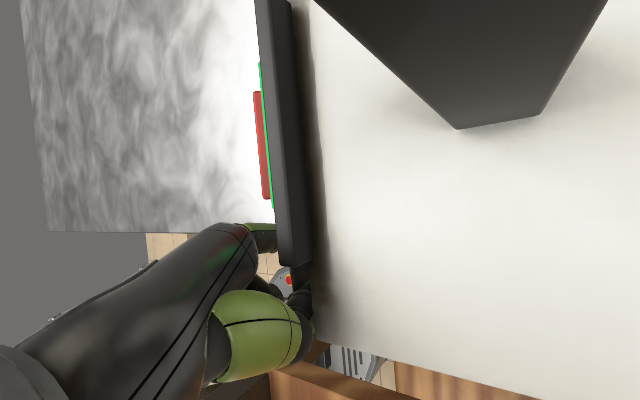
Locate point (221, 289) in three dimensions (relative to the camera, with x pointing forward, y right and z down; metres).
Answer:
(0.097, -0.034, 0.031)

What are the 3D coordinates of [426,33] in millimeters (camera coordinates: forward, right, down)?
(31, 12, -18)

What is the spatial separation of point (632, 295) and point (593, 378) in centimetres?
2.7

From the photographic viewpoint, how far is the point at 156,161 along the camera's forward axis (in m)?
0.319

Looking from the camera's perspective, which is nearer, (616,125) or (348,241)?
(616,125)

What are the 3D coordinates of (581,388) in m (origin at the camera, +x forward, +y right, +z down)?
(0.082, 0.076, 0.055)

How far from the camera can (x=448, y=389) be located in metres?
0.562

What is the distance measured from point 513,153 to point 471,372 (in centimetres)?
7.6

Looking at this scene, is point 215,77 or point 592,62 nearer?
point 592,62

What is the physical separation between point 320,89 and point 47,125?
2.171 ft

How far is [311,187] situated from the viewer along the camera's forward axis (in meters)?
0.130

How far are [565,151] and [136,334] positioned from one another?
12.3cm

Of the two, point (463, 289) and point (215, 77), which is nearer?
point (463, 289)

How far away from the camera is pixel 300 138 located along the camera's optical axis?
12.8 centimetres

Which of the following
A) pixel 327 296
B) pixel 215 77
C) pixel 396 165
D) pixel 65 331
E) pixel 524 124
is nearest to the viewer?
pixel 65 331

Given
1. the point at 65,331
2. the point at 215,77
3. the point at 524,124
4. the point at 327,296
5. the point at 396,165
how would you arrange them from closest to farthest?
1. the point at 65,331
2. the point at 524,124
3. the point at 396,165
4. the point at 327,296
5. the point at 215,77

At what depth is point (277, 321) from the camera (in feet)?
0.333

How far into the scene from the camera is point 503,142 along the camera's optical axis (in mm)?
88

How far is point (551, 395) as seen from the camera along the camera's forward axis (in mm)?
86

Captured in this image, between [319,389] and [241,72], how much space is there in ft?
0.892

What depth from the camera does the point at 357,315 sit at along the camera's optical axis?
121 mm

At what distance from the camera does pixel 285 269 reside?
1085mm

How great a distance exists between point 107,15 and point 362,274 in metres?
0.464
